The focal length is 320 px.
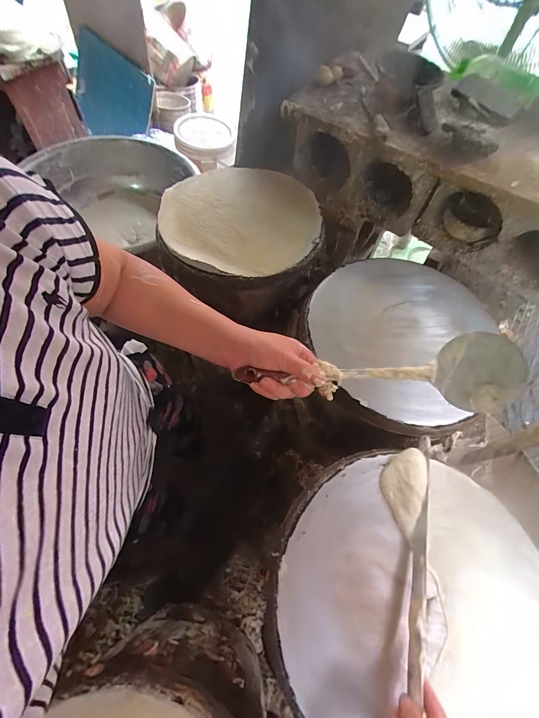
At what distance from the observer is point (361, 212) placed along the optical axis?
0.833 m

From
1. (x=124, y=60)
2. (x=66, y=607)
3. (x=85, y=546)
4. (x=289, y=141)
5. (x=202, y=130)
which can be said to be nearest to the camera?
(x=66, y=607)

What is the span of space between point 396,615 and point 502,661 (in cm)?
14.1

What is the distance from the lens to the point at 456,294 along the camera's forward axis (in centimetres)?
63.9

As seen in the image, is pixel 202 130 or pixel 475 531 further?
pixel 202 130

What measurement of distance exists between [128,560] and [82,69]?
8.543 feet

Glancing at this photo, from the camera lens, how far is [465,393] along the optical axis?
0.396 m

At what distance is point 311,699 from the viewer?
1.188 ft

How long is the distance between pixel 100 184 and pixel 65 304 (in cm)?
118.0

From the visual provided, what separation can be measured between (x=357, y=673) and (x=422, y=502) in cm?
21.2

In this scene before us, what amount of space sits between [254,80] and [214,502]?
1.256 meters

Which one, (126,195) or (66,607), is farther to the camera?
(126,195)

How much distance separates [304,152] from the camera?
0.820 m

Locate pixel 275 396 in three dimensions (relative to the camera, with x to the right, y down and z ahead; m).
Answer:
(0.008, 0.045, 0.382)

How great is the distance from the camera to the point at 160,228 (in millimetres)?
680

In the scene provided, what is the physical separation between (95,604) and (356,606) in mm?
717

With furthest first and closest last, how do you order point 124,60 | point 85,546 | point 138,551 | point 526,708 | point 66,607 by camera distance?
point 124,60 > point 138,551 > point 526,708 > point 85,546 > point 66,607

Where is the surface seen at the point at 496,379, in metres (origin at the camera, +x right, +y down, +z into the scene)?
(0.274, 0.025, 0.383)

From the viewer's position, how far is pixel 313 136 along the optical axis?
2.441 ft

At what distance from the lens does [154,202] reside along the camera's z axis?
3.857 feet

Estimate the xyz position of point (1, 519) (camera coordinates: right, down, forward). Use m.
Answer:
(-0.164, 0.099, 0.195)

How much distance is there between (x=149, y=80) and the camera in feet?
6.034
